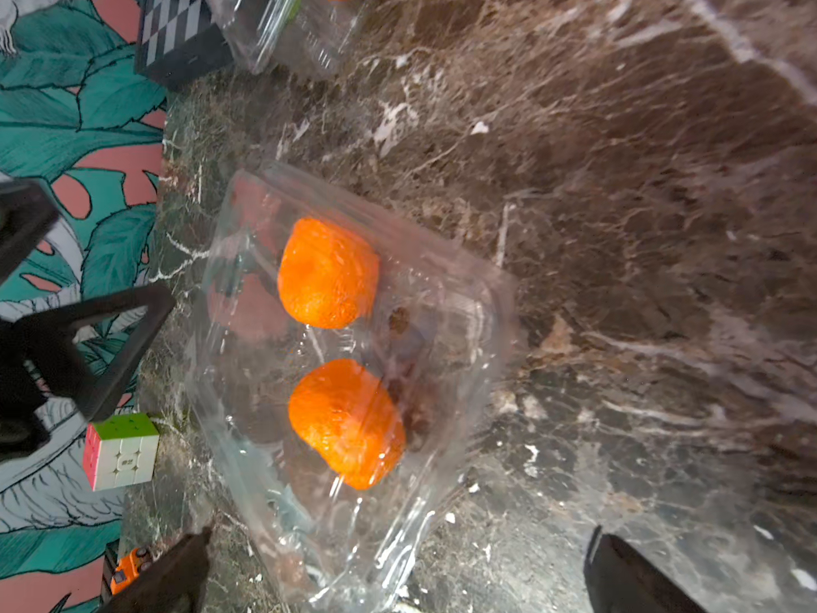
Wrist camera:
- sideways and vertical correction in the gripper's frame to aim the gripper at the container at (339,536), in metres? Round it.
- 0.04 metres to the left and 0.12 metres down
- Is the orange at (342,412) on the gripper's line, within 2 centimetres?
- no
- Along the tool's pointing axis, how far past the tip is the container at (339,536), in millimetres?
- approx. 94 millimetres
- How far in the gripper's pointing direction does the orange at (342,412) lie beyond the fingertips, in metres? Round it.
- approx. 0.08 metres
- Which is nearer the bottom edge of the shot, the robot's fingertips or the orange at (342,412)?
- the robot's fingertips
